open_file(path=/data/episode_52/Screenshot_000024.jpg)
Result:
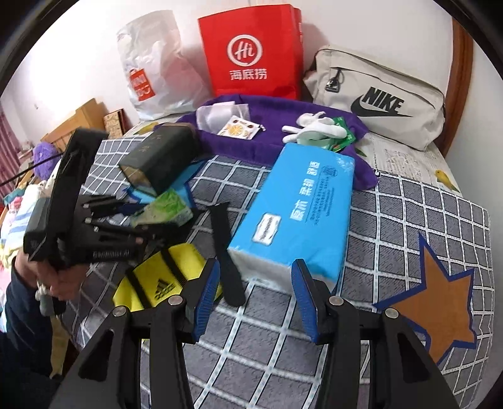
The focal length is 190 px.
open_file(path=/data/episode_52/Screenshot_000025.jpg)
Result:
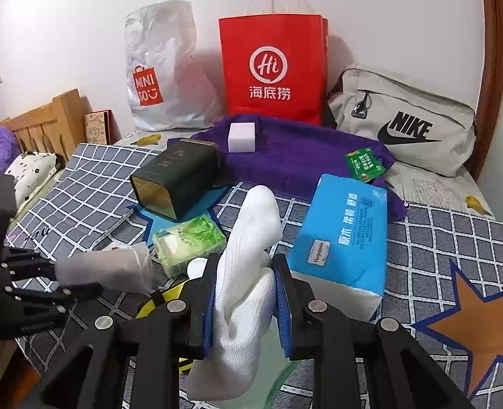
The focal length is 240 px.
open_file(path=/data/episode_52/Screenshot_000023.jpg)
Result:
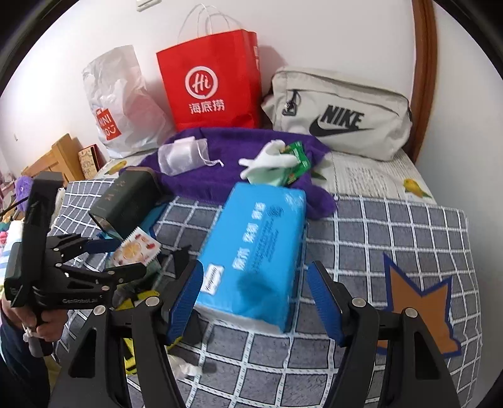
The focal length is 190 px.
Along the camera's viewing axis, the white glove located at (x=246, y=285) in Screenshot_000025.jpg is 94 millimeters out.
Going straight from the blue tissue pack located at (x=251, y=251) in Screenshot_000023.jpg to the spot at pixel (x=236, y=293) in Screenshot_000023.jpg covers 40 millimeters.
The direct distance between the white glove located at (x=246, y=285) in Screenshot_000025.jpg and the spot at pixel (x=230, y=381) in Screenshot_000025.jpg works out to 41 millimeters.
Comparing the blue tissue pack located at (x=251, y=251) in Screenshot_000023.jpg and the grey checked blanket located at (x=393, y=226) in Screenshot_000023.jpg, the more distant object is the grey checked blanket.
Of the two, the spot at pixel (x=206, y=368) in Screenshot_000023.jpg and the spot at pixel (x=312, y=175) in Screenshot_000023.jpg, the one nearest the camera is the spot at pixel (x=206, y=368) in Screenshot_000023.jpg.
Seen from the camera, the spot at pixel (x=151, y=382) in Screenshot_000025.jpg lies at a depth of 45 millimeters.
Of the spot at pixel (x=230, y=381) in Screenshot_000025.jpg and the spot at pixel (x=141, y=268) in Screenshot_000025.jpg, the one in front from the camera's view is the spot at pixel (x=230, y=381) in Screenshot_000025.jpg.
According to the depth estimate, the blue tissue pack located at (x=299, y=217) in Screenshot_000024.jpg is 152 millimeters from the camera.
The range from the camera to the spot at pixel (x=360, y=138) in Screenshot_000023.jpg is 343 millimeters.
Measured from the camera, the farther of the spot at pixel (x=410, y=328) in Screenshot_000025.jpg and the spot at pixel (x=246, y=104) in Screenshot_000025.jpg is the spot at pixel (x=246, y=104) in Screenshot_000025.jpg.
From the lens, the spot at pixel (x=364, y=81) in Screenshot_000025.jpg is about 415 millimeters away.
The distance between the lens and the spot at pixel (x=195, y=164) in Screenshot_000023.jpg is 362 millimeters.
